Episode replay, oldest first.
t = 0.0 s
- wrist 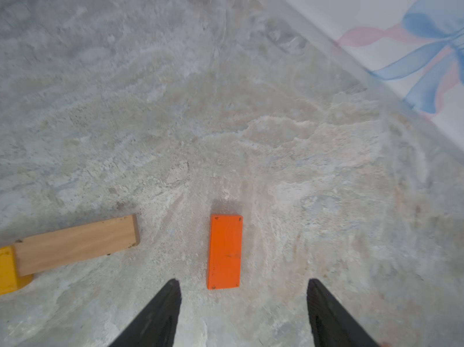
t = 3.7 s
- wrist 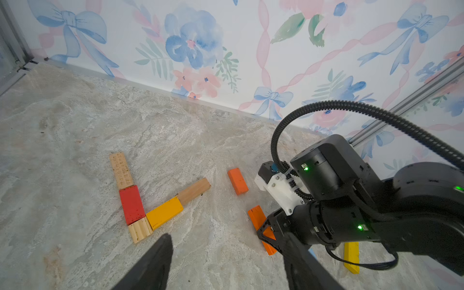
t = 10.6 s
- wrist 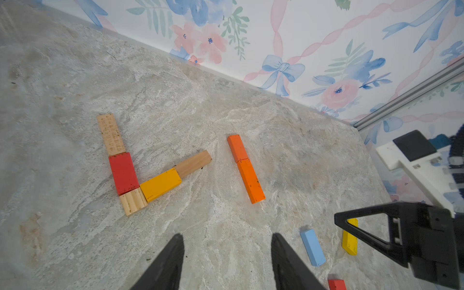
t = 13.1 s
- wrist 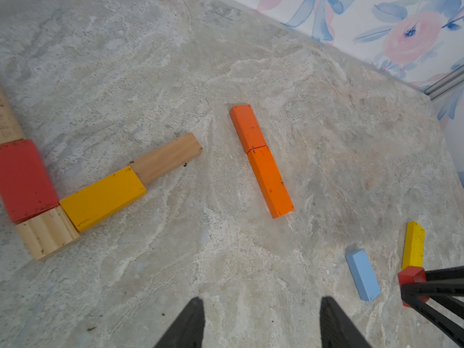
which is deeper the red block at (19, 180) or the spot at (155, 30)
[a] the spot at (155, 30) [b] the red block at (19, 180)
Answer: [a] the spot at (155, 30)
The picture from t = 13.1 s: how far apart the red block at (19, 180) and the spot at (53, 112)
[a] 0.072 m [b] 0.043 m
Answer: [a] 0.072 m
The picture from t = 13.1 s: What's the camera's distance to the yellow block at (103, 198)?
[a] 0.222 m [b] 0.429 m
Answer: [a] 0.222 m
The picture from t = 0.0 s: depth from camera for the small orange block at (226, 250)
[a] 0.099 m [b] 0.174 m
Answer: [b] 0.174 m
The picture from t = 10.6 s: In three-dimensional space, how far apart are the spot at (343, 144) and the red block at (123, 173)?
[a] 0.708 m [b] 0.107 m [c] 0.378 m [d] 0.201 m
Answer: [a] 0.708 m
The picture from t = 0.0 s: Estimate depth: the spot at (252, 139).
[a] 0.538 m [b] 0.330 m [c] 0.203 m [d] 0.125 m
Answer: [c] 0.203 m
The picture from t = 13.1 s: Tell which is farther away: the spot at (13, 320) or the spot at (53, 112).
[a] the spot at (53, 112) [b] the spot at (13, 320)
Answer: [a] the spot at (53, 112)
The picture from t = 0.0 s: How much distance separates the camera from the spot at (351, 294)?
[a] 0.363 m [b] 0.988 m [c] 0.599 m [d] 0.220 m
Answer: [d] 0.220 m
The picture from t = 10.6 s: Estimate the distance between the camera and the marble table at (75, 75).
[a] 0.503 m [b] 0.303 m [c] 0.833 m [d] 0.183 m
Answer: [b] 0.303 m
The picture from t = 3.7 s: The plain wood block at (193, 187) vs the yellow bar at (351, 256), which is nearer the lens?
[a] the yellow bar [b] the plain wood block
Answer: [b] the plain wood block
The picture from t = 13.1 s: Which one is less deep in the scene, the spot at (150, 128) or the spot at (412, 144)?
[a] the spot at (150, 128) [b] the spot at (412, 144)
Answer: [a] the spot at (150, 128)
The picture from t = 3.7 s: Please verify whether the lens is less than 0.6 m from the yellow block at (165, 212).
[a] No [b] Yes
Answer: [b] Yes
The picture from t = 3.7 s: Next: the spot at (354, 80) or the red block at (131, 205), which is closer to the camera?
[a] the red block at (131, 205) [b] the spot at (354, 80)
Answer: [a] the red block at (131, 205)
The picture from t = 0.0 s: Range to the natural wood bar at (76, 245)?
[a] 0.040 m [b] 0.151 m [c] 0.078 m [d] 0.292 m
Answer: [b] 0.151 m
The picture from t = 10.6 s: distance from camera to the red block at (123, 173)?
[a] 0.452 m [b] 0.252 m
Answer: [b] 0.252 m
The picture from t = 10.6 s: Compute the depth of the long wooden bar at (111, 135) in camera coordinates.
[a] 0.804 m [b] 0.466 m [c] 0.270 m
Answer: [c] 0.270 m
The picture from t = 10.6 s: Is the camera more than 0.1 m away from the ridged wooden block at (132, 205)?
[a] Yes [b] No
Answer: [a] Yes
